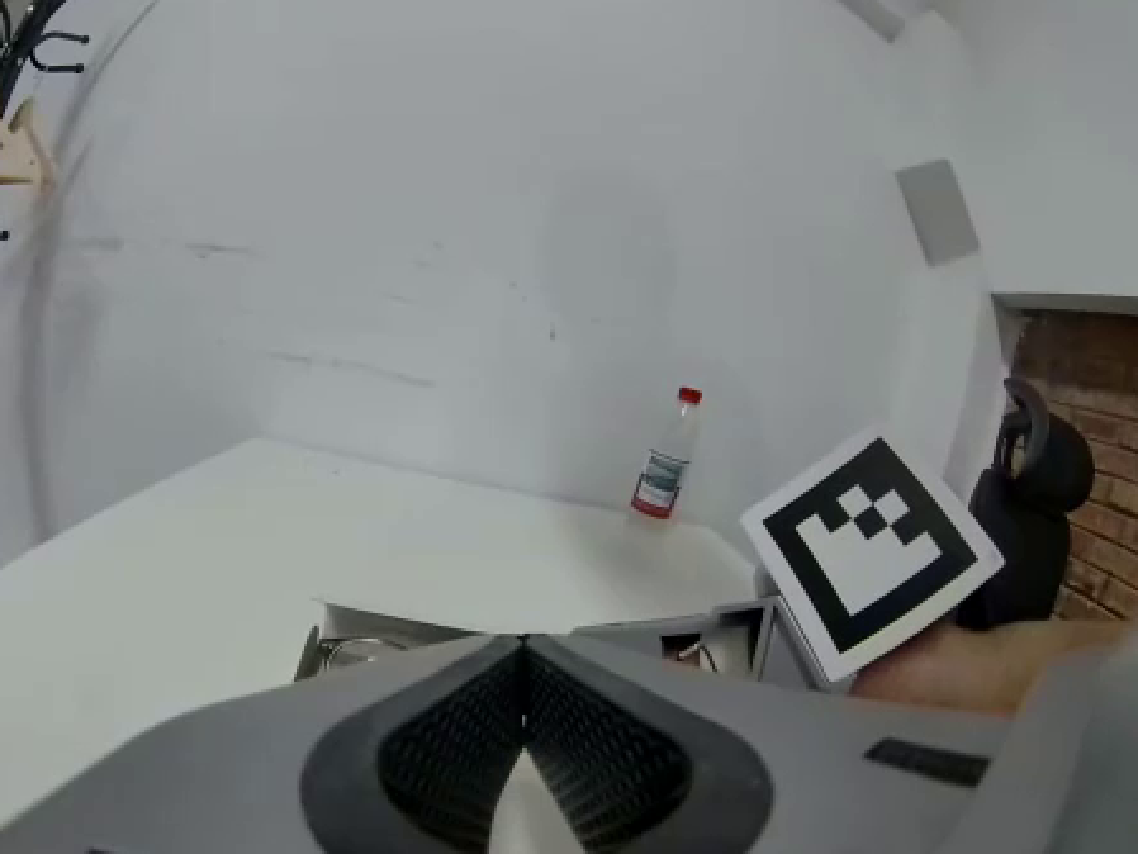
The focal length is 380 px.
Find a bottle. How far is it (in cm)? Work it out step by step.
Position in the image: (657, 490)
Opposite edges: (648, 516), (693, 389)
Span in pixels = sqrt((693 - 648)**2 + (516 - 389)**2) = 135 px
True span ~ 19.9 cm
Distance = focal length * true span / span in pixels = 380 * 19.9 / 135 = 56.0 cm
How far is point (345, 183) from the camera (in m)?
0.51
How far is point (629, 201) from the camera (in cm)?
55.8
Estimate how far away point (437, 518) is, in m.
0.48
